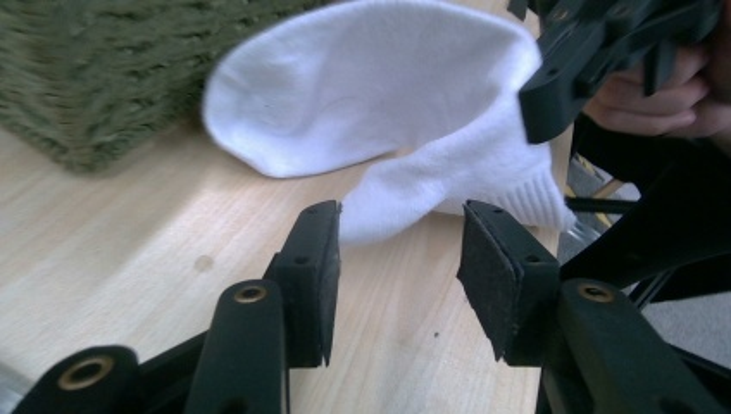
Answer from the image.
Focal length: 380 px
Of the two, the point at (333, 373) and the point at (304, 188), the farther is the point at (304, 188).
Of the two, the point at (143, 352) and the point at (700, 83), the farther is the point at (700, 83).
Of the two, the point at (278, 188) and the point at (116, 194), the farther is the point at (278, 188).
